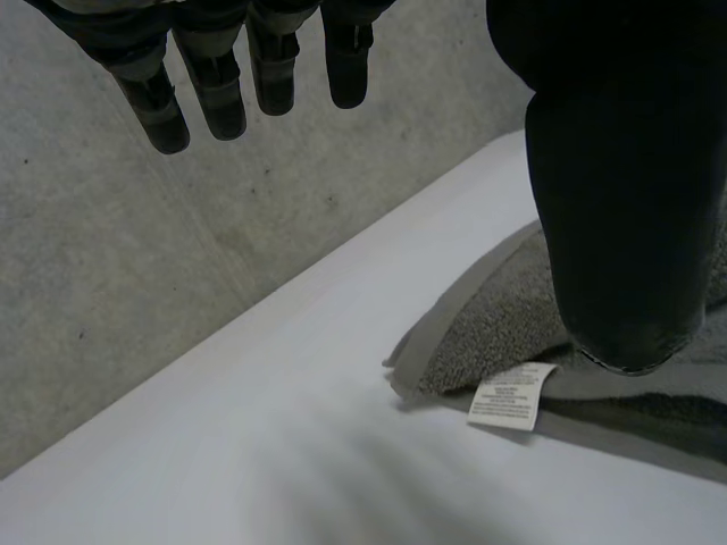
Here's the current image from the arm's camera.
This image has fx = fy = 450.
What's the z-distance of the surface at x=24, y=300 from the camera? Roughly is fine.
55cm

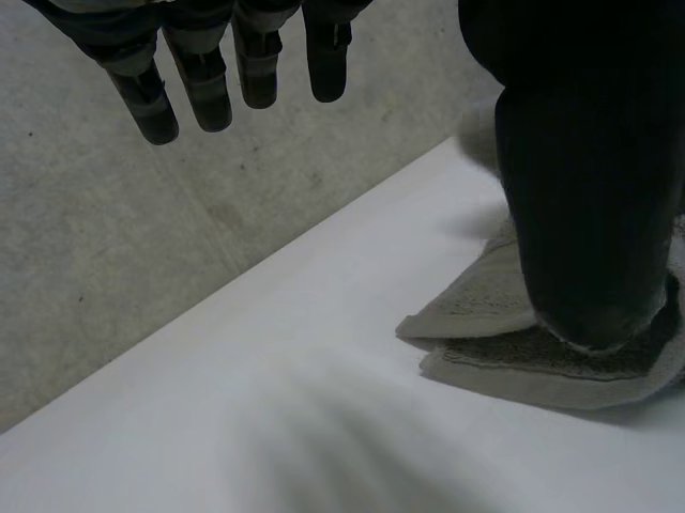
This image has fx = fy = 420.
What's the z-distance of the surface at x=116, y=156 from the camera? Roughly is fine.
60cm

